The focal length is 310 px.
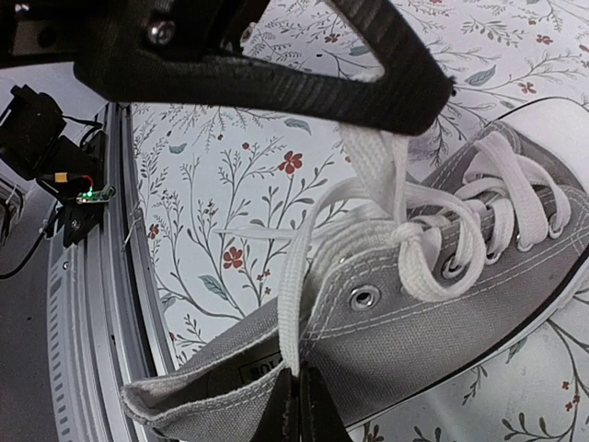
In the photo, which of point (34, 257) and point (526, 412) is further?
point (34, 257)

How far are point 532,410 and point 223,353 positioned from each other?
0.137 meters

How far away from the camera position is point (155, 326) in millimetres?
202

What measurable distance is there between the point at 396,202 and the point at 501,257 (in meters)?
0.048

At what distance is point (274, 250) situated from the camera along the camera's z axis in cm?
18.8

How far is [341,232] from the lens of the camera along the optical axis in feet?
0.293

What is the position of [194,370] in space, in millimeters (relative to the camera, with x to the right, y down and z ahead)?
(-37, 55, 102)

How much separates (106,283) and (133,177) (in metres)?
0.116

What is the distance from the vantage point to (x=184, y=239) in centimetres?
22.3

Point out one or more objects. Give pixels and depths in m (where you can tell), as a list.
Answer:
- white lace [288,304]
- sneaker [414,313]: 0.092 m

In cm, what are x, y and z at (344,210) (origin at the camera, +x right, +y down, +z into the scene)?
(2.8, -0.5, 17.6)

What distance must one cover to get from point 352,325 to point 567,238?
9.1 centimetres

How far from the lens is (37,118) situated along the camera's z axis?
245mm

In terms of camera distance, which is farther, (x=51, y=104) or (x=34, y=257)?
(x=34, y=257)

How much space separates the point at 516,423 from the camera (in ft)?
0.309

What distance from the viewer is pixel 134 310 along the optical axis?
8.72 inches

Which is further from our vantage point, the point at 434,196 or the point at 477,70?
the point at 477,70

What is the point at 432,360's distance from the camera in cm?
9.4
